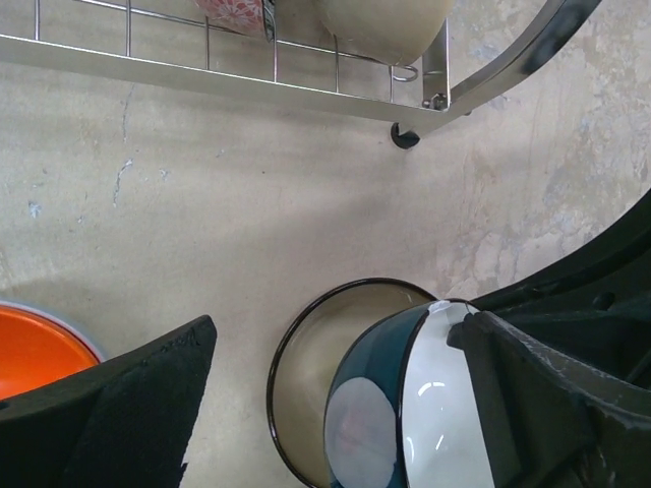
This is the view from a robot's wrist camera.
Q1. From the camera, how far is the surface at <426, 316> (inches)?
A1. 6.5 inches

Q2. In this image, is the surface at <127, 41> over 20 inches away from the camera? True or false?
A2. false

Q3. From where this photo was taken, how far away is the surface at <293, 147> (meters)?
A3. 0.308 meters

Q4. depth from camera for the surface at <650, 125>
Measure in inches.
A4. 16.9 inches

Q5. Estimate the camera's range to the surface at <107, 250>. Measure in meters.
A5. 0.271 meters

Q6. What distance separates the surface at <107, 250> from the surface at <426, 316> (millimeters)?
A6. 199 millimeters

